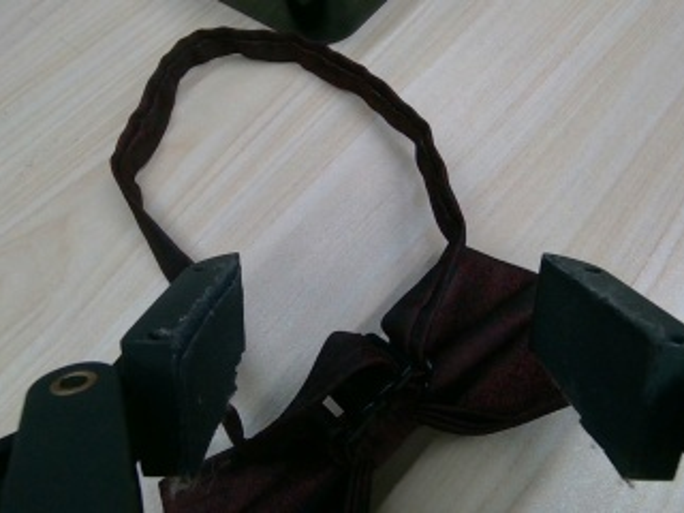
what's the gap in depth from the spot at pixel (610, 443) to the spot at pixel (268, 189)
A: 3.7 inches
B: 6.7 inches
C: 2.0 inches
A
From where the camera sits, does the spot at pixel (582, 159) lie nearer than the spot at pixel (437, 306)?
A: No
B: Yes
A
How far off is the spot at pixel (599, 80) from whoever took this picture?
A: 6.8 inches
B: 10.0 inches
A
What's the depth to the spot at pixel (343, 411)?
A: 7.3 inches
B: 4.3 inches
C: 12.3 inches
B
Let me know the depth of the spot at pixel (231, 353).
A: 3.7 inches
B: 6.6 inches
A
